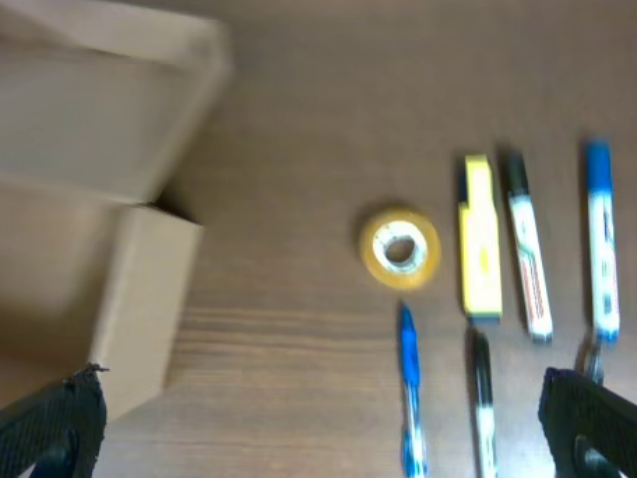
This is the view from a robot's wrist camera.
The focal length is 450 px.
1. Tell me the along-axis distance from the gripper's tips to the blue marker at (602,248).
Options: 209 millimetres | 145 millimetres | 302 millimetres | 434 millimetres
209 millimetres
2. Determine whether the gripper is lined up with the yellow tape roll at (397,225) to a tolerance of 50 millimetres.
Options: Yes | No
No
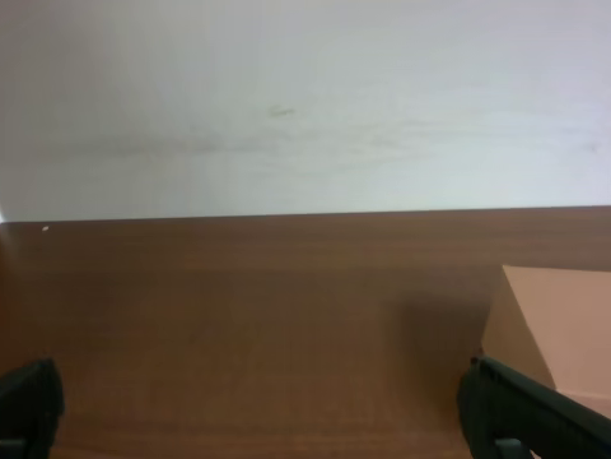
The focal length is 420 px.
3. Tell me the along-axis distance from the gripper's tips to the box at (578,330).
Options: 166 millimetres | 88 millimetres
166 millimetres
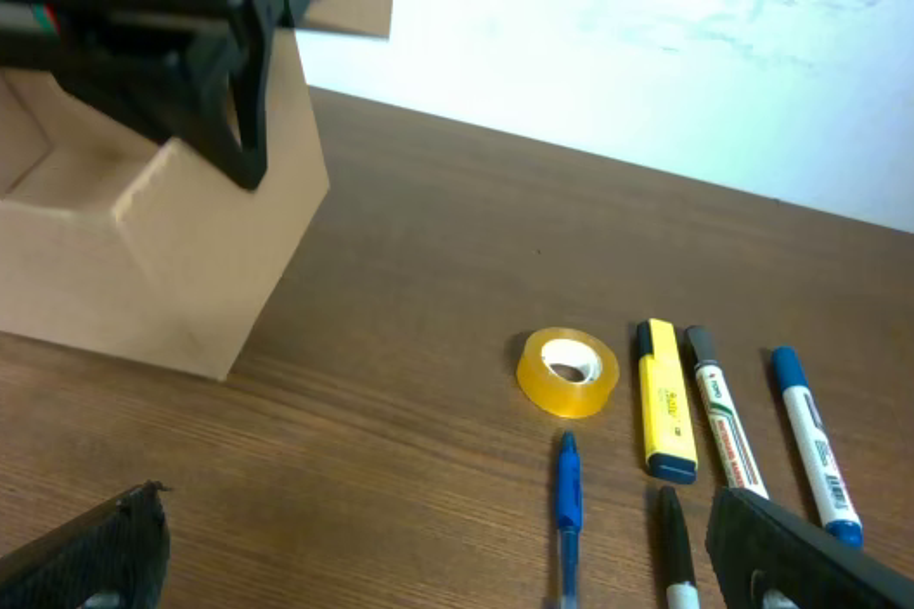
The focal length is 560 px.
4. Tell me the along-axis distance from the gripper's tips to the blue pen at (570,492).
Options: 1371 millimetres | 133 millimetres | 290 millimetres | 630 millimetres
133 millimetres
